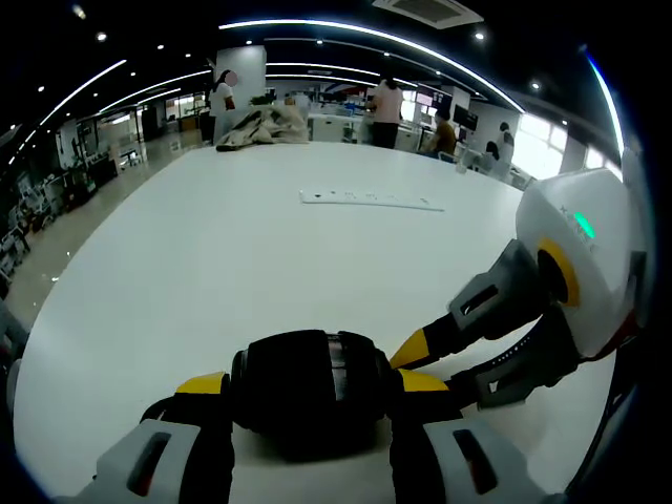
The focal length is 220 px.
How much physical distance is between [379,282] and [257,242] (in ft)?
0.516

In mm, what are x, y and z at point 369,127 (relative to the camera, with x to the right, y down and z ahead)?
(642, -1947, 2672)

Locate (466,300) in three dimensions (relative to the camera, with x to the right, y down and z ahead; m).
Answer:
(0.092, 0.023, 0.121)

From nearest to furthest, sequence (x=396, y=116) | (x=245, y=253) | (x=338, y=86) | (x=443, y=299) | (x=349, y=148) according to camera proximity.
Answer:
(x=443, y=299) < (x=245, y=253) < (x=349, y=148) < (x=396, y=116) < (x=338, y=86)

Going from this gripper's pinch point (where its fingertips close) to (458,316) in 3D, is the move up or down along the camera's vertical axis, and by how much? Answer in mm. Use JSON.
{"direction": "up", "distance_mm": 26}

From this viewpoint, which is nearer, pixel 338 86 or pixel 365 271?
pixel 365 271

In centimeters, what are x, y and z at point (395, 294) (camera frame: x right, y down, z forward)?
(7.6, 3.1, 22.8)

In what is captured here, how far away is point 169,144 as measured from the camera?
11.614 feet

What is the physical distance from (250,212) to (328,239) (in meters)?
0.135

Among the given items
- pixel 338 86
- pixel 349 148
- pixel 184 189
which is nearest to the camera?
pixel 184 189

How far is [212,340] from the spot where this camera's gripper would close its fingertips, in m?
0.113

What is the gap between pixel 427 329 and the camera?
0.445 ft

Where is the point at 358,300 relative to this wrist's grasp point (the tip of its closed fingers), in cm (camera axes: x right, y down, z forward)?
(3.1, -2.4, 10.3)

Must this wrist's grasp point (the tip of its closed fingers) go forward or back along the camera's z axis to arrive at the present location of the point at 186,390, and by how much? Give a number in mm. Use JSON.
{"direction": "back", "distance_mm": 42}

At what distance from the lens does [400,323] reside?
0.200 meters

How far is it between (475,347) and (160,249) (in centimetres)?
40.3

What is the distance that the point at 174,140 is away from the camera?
3676 millimetres

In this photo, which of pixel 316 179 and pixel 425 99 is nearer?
pixel 316 179

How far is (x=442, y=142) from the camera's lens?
243.8 cm

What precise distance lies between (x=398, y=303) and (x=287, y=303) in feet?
0.367

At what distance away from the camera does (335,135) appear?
266.5cm

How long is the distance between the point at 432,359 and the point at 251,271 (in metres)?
0.194

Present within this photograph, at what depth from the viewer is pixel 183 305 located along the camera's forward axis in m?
0.191

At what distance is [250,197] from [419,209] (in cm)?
32.1

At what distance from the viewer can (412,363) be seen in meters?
0.134

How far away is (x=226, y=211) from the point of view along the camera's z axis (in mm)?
331

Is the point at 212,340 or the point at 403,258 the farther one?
the point at 403,258
